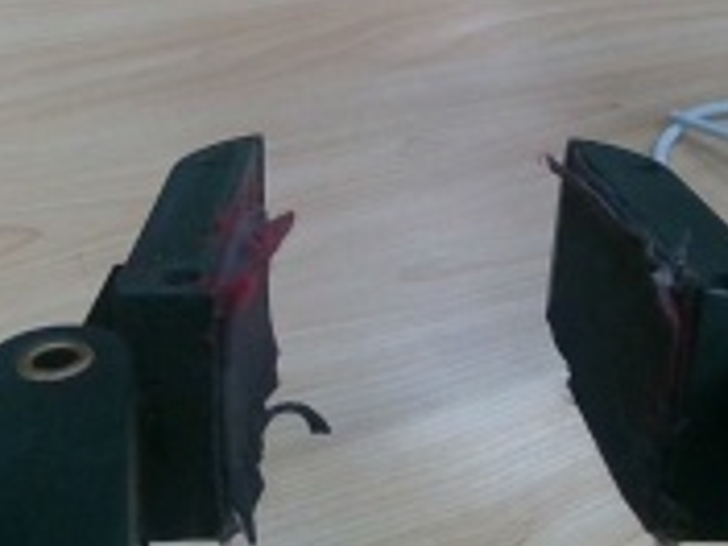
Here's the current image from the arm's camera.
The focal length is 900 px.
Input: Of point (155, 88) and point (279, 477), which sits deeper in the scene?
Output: point (155, 88)
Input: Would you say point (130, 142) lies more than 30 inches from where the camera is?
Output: no
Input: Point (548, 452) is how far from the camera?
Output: 10.5 inches
